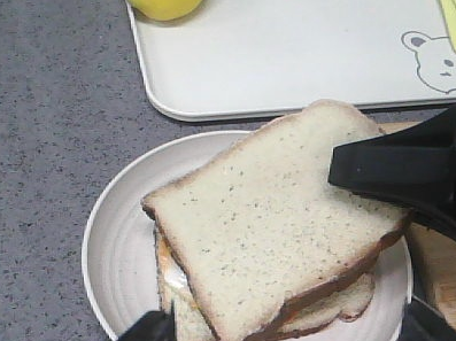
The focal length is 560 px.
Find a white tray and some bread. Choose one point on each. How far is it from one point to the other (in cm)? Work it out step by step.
White tray: at (285, 36), depth ≈ 52.0 cm
Bread: at (267, 238), depth ≈ 30.6 cm
Offset across the image ≈ 17.7 cm
Depth offset = 52.0 - 30.6 = 21.4 cm
Total distance = √(offset across the image² + depth offset²) = √(17.7² + 21.4²) = 27.8 cm
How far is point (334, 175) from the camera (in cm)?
28.5
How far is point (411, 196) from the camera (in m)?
0.258
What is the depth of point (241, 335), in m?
0.287
